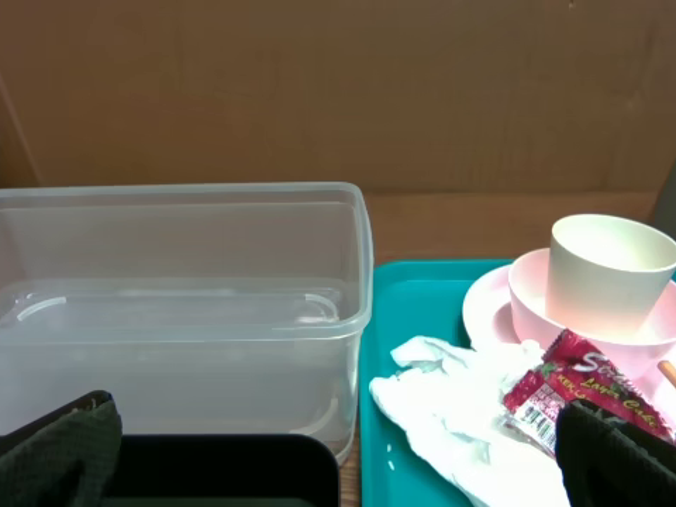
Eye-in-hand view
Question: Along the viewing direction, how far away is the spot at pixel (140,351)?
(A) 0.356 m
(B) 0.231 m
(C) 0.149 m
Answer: (B) 0.231 m

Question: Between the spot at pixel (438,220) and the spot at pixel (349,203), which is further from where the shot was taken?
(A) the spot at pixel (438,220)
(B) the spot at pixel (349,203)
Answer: (A) the spot at pixel (438,220)

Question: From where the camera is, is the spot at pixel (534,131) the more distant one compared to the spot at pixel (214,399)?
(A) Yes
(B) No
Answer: (A) Yes

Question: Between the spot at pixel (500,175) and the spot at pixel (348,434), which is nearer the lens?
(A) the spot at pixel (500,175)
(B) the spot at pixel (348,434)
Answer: (B) the spot at pixel (348,434)

